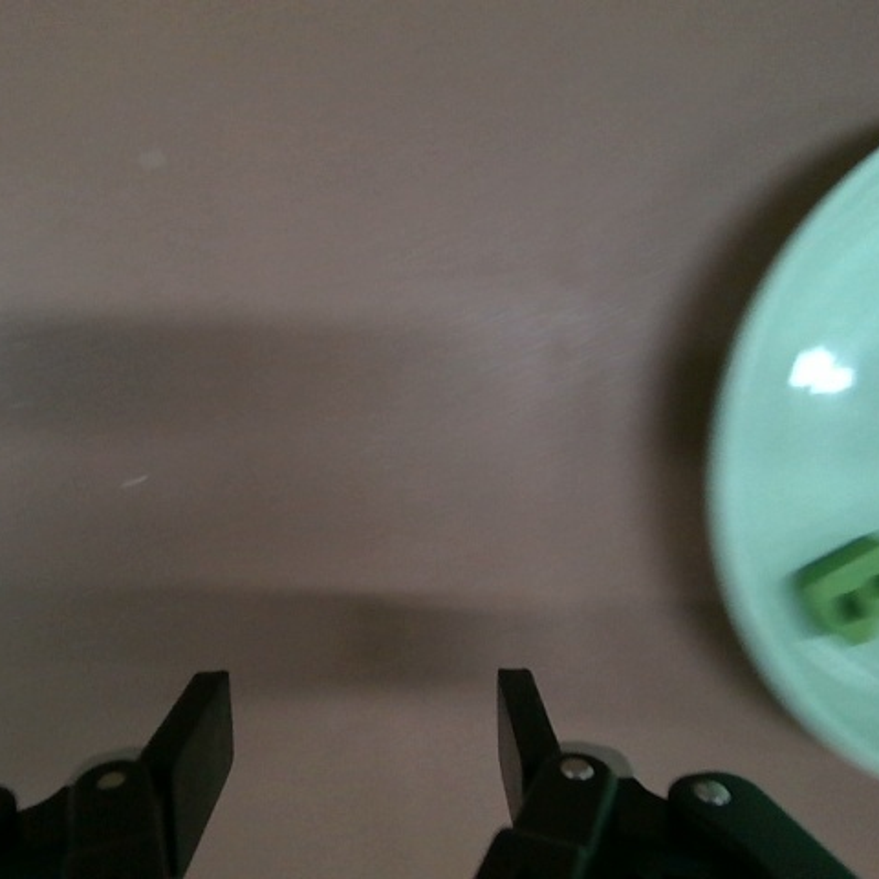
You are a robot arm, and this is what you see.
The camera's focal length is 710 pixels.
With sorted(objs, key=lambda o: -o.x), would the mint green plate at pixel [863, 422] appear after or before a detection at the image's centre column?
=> Before
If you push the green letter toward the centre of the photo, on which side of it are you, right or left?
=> Right
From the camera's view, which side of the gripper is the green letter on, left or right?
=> Right
